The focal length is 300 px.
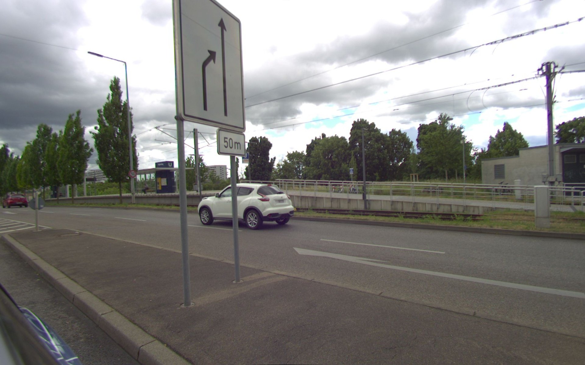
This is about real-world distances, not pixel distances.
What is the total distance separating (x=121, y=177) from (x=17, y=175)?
1343 inches

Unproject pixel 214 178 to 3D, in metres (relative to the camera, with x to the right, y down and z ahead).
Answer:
(-12.27, -0.47, 50.83)

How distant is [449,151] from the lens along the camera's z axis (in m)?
29.6

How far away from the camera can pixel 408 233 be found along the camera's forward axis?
8.79 m

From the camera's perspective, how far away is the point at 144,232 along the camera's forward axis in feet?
33.6

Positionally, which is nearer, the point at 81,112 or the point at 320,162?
the point at 81,112

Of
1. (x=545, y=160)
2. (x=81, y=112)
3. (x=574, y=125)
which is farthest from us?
(x=574, y=125)

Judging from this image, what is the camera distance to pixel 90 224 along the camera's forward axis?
1317 cm

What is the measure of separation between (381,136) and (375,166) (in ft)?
16.4

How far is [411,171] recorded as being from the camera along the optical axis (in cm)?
4186

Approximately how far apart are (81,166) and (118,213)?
17.9m

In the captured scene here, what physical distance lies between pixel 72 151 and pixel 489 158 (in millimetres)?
45992

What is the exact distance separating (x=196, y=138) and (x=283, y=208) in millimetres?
24092

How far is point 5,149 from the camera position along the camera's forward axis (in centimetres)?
5715

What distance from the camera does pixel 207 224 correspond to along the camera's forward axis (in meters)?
11.9

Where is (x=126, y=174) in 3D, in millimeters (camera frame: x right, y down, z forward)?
(-13583, -586, 25570)

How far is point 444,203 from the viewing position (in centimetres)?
1588

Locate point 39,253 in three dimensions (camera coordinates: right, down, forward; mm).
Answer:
(-5263, 1483, 6448)

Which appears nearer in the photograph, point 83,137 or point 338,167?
point 83,137

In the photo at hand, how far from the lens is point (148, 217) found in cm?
1560

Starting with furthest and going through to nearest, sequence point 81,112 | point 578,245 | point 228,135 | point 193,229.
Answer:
point 81,112
point 193,229
point 578,245
point 228,135

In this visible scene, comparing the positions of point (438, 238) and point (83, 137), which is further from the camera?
point (83, 137)

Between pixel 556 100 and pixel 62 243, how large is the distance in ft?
76.3
